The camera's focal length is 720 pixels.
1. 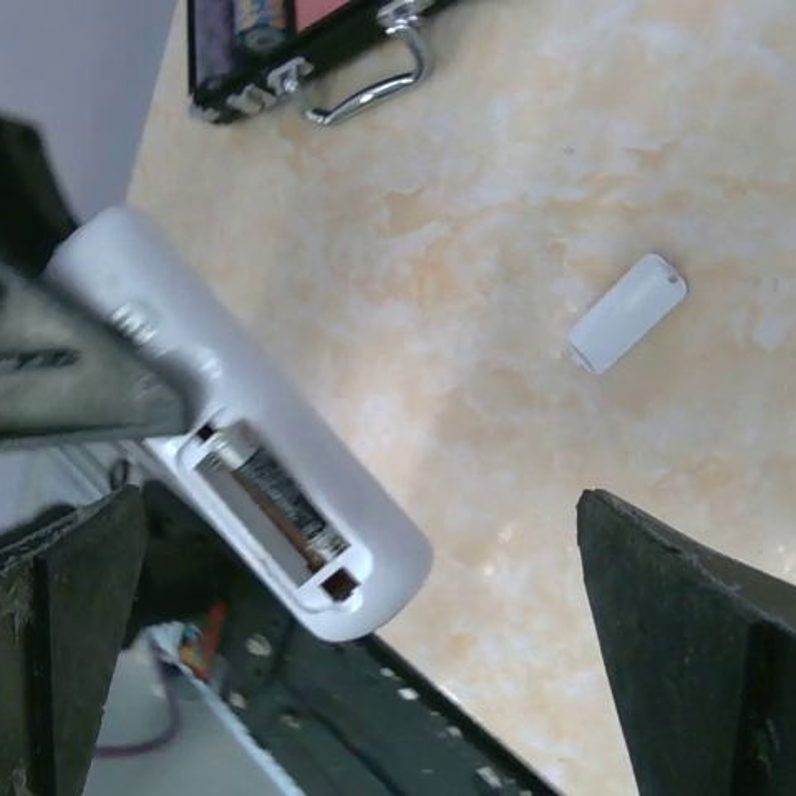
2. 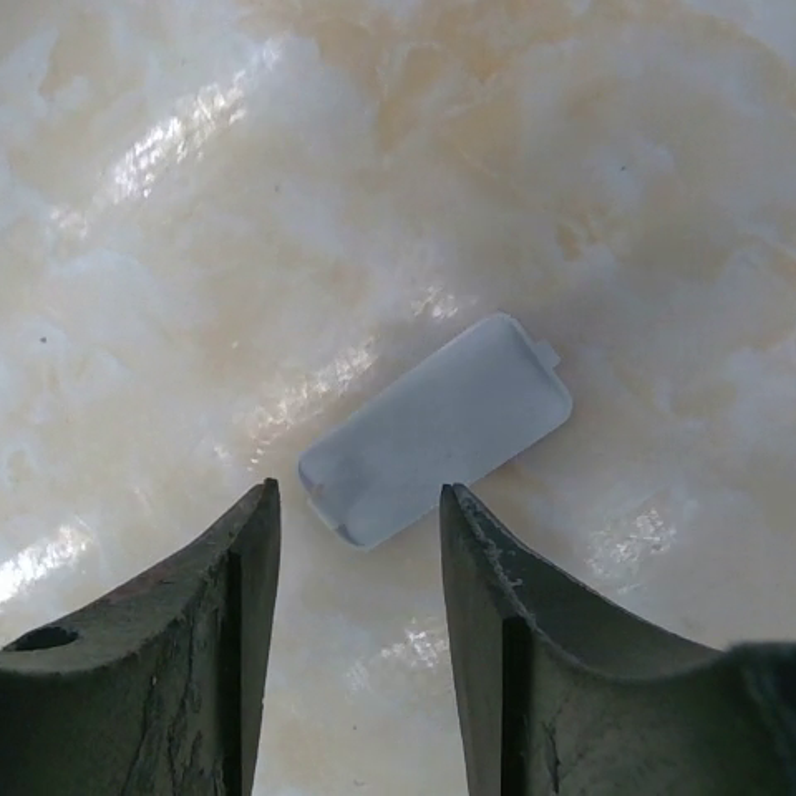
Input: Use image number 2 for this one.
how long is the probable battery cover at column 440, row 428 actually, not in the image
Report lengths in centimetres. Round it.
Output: 6 centimeters.
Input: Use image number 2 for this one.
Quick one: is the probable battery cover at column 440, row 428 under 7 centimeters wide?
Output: Yes.
